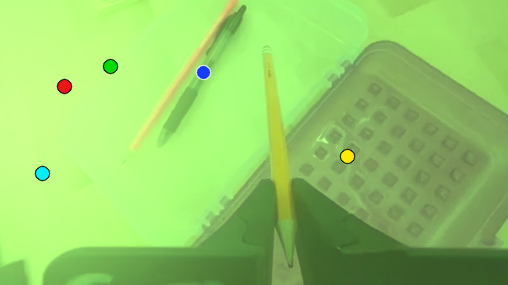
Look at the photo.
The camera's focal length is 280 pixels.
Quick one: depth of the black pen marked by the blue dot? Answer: 231 mm
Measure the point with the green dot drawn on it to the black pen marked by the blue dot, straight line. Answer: 87 mm
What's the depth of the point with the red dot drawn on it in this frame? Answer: 246 mm
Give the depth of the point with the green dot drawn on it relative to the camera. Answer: 247 mm
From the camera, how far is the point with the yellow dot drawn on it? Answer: 206 mm
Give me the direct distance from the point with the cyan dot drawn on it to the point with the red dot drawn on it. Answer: 78 mm
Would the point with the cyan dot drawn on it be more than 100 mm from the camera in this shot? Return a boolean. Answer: true
